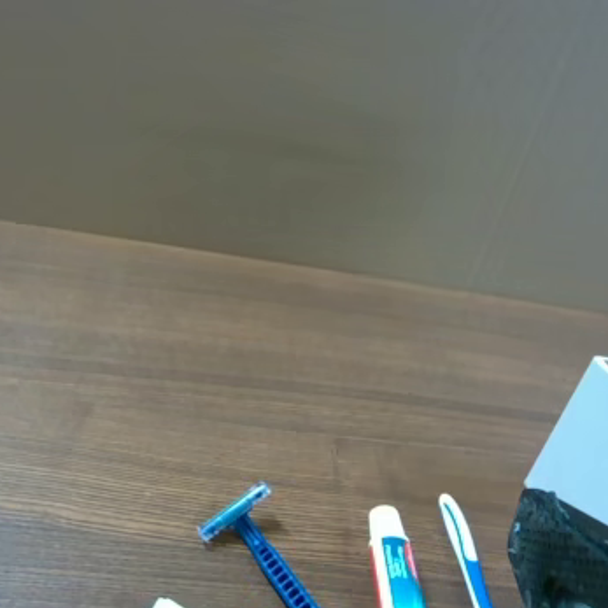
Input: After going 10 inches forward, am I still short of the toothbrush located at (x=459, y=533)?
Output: No
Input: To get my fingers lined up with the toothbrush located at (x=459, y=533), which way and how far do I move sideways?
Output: Right 4.7 inches
